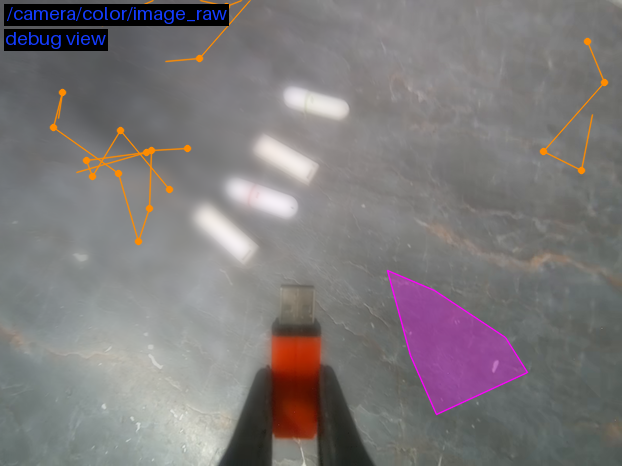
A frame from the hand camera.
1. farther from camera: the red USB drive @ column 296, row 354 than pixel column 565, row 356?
Nope
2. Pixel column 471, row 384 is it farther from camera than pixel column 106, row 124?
Nope
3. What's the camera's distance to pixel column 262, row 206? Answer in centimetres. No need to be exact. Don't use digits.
Twenty-one centimetres
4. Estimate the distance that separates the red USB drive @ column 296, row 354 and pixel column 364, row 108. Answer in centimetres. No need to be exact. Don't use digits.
Twenty-two centimetres
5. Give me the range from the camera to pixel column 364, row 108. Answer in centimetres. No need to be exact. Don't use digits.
Twenty-five centimetres
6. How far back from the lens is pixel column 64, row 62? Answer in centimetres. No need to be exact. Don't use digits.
Twenty-four centimetres
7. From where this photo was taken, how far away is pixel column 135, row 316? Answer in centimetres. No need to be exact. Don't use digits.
Nineteen centimetres
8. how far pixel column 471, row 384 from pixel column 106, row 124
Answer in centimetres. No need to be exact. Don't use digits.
Thirty-six centimetres
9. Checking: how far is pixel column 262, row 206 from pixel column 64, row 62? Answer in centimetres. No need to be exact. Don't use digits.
Twenty-four centimetres
